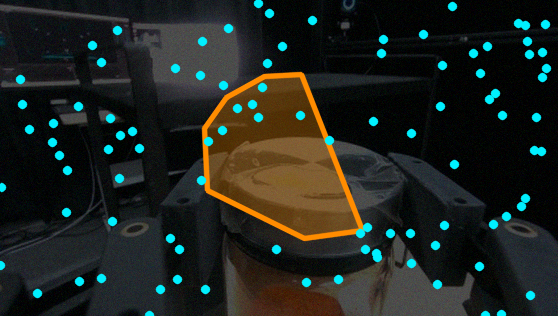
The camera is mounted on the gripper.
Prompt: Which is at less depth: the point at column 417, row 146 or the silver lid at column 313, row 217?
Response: The silver lid at column 313, row 217.

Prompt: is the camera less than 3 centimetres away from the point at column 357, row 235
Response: No.

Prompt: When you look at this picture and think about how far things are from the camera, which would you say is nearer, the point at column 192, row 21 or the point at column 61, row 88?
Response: The point at column 61, row 88.

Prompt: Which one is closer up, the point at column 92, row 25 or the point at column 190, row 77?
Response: The point at column 92, row 25.

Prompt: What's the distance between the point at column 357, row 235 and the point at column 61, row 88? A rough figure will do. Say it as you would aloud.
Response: One hundred seventy-six centimetres.

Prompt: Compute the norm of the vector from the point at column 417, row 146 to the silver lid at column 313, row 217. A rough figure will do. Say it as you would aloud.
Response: One hundred twenty-one centimetres.

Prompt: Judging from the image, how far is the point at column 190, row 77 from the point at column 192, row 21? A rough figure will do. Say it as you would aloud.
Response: Forty-two centimetres.

